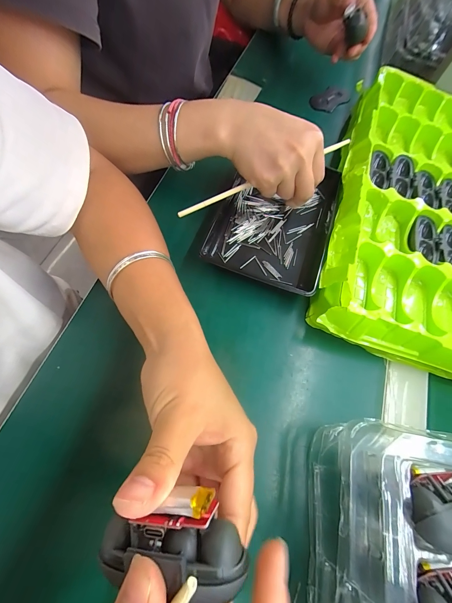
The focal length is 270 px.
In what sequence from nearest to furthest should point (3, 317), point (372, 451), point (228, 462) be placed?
point (228, 462)
point (372, 451)
point (3, 317)

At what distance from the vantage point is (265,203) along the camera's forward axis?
330mm

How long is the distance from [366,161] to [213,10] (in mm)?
311

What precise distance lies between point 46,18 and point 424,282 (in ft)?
1.412

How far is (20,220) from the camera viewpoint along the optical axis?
19.6cm

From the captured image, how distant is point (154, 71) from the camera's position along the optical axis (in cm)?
37.2

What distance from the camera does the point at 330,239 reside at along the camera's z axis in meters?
0.275

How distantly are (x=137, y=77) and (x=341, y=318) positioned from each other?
41.5cm

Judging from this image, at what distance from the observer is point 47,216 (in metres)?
0.205

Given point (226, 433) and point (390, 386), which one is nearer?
point (226, 433)

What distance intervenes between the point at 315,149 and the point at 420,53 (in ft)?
1.314

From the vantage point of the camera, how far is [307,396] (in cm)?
24.4

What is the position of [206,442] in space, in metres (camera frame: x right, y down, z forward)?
(-0.010, 0.077, 0.146)

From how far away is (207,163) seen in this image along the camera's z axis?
0.298 meters

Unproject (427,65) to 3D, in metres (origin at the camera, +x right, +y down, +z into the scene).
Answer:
(0.337, -0.394, 0.445)

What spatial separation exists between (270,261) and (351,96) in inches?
13.98

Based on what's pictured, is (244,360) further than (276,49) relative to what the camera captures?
No

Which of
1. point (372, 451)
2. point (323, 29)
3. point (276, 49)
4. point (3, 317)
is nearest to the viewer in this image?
point (372, 451)

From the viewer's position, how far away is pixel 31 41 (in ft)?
0.819

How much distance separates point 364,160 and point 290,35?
0.348 m

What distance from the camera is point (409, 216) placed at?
0.973ft

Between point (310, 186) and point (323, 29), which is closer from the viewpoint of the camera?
point (310, 186)

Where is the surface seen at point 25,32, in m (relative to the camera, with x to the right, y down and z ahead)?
(-0.184, -0.246, 0.244)
